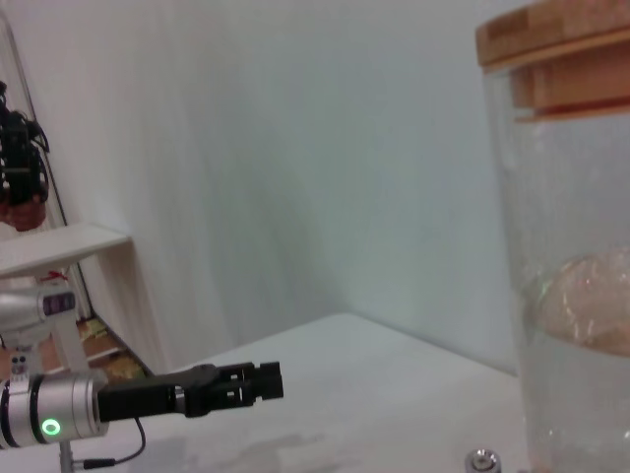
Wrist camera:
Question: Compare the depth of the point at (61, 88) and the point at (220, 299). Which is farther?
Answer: The more distant is the point at (61, 88).

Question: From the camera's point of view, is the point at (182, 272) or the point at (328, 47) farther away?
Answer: Probably the point at (182, 272).

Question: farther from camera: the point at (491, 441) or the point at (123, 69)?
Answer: The point at (123, 69), by depth.

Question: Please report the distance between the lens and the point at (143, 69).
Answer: The camera is 1.51 meters from the point at (143, 69).

